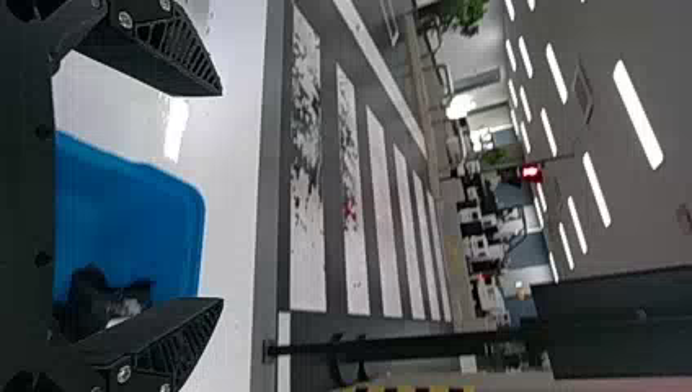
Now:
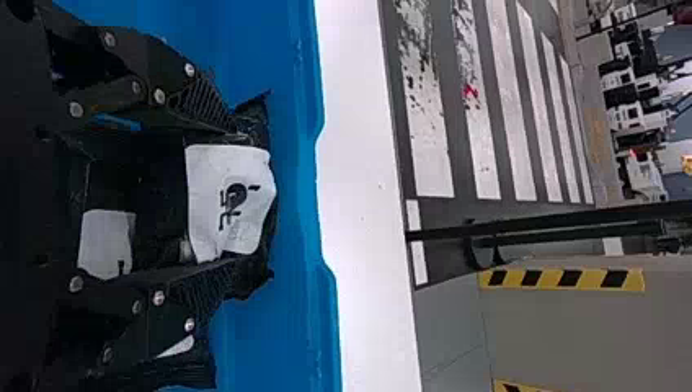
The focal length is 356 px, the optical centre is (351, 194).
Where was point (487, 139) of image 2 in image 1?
[361, 258]
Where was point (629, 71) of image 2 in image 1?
[477, 209]
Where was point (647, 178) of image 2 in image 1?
[492, 300]
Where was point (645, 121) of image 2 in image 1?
[489, 252]
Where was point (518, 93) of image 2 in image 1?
[391, 220]
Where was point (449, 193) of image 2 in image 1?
[322, 307]
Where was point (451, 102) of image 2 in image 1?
[332, 222]
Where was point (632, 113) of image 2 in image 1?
[480, 244]
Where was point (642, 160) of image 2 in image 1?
[488, 284]
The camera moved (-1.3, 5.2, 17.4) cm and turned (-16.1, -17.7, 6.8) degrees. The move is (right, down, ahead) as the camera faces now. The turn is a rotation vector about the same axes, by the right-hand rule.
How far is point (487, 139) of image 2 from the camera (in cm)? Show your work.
Same point in image 1: (361, 258)
Lens distortion: small
Without the rotation = (361, 258) rotated by (16.1, 17.7, -6.8) degrees = (477, 149)
Shift in x = 477 - 487 = -10 px
Pixels from centre = 477 - 351 = 126 px
Depth = (focal length * move right - pixels from centre * move ahead) / shift = (356 * (-1.3) - 126 * 17.4) / (-10) = (-462.8 - 2192.4) / (-10) = -2655.2 / (-10) = 265.5 cm
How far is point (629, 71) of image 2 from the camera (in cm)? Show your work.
Same point in image 1: (477, 209)
Lens distortion: small
Without the rotation = (477, 209) rotated by (16.1, 17.7, -6.8) degrees = (624, 73)
Shift in x = 624 - 629 = -5 px, too small to triangulate
Depth: about 728.4 cm
